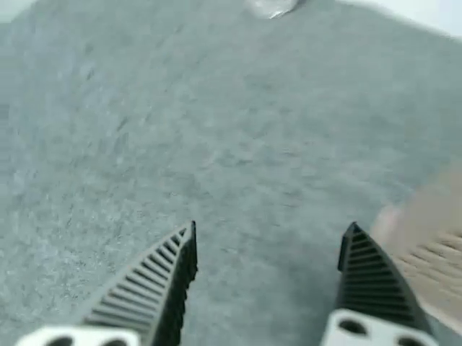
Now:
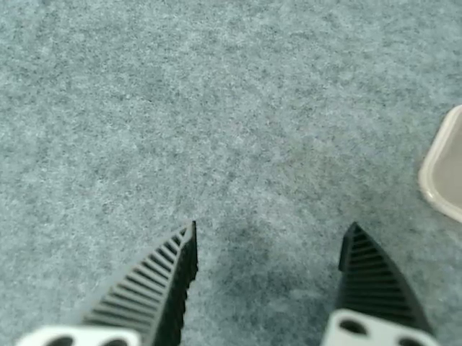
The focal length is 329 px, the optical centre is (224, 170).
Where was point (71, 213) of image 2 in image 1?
hidden
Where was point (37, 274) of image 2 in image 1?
hidden
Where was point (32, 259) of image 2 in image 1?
hidden
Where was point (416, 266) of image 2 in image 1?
hidden
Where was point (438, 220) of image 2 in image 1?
hidden
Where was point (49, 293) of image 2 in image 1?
hidden
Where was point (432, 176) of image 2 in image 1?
hidden
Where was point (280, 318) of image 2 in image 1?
out of view
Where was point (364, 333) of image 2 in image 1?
on the gripper
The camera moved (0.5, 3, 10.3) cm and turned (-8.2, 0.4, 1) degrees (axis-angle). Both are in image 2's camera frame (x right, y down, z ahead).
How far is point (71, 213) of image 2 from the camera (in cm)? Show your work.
Same point in image 1: hidden, so can't triangulate
Depth ~ 13.9 cm
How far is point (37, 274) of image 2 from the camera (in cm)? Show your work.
Same point in image 1: hidden, so can't triangulate
Depth ~ 13.0 cm
